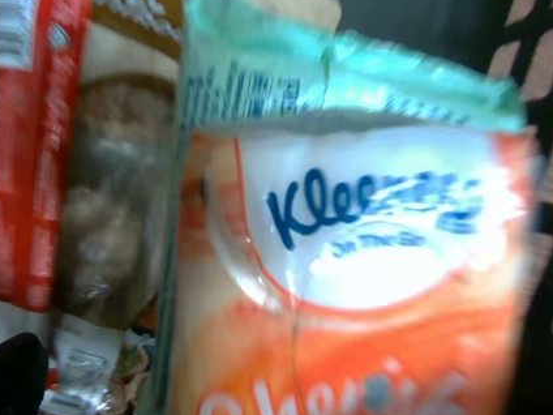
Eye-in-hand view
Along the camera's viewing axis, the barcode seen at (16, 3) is 14.3 cm out.
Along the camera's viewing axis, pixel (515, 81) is 16.3 cm out.
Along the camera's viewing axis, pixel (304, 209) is 6.1 cm out.
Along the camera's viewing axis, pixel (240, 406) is 6.1 cm out.
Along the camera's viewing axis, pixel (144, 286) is 16.7 cm out.
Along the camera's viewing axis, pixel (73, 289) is 15.6 cm out.
